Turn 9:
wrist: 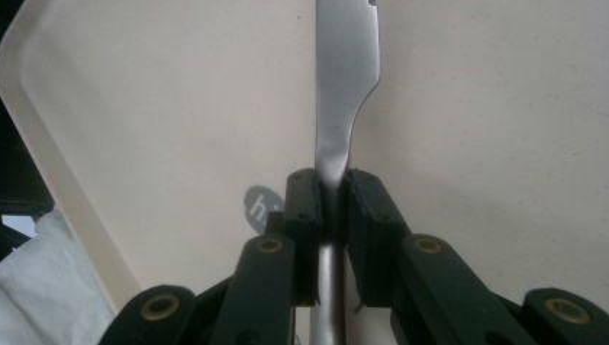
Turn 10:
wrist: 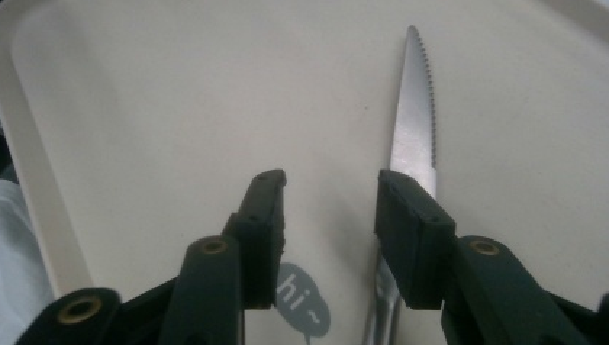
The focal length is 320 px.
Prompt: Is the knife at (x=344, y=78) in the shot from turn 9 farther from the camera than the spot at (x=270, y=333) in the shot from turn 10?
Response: nope

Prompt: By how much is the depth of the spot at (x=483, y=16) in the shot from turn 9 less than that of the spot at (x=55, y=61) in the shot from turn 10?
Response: 8.2 cm

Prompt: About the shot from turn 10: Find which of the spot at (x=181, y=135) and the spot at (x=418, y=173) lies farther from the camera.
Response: the spot at (x=181, y=135)

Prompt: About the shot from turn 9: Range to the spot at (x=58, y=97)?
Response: 21.4 cm

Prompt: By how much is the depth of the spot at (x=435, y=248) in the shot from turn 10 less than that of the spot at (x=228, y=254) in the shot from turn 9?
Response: 7.0 cm

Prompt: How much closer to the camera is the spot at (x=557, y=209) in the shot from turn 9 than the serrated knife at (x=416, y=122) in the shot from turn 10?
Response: 4.9 cm

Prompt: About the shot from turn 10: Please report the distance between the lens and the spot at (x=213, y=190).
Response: 15.1 cm

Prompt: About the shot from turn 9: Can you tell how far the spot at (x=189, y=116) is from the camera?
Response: 16.3 cm

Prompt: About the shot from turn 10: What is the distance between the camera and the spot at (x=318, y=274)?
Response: 13.1 cm

